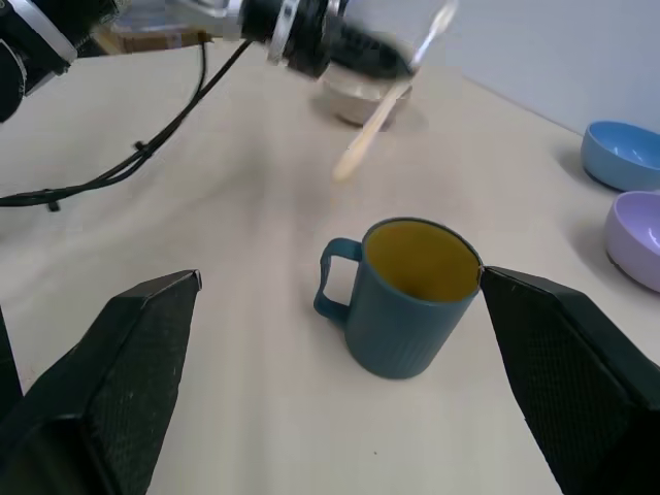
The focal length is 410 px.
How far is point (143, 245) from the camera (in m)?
0.359
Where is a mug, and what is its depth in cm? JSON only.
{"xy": [397, 298], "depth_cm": 23.3}
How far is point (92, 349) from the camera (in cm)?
6.3
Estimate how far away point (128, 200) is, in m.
0.394
